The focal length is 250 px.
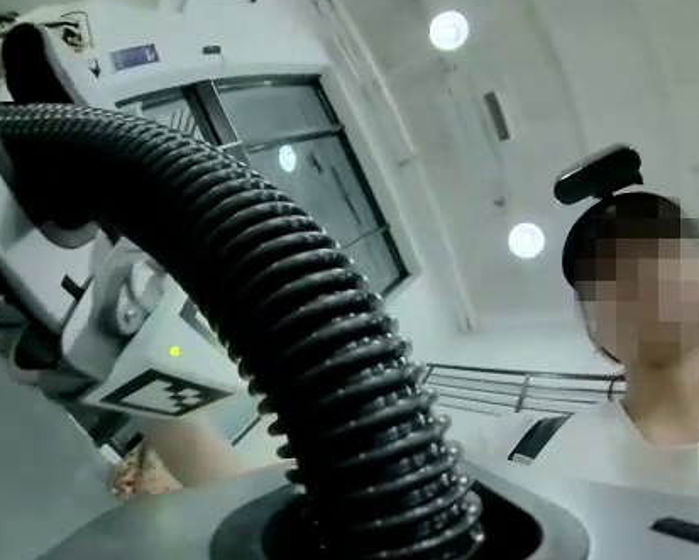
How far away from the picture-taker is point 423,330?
393.9cm

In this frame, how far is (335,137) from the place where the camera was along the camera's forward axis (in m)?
3.858

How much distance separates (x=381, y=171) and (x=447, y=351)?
3.127m

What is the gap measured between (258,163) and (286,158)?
42.4 cm

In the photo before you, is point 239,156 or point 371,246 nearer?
point 239,156

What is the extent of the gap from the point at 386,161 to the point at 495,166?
63.29 inches

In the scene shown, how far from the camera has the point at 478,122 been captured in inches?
125.13

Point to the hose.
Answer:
(313, 340)

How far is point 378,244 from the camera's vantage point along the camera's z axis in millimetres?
4146

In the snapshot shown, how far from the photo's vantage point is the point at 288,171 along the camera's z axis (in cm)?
334.3

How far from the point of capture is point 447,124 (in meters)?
3.479

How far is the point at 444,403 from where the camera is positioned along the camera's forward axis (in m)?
3.044

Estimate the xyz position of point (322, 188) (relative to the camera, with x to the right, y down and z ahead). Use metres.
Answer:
(-0.394, -1.284, 3.644)

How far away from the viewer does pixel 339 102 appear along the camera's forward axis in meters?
3.625

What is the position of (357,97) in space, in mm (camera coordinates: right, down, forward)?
(37, -2756, 3588)

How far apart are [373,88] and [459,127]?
1.366 m
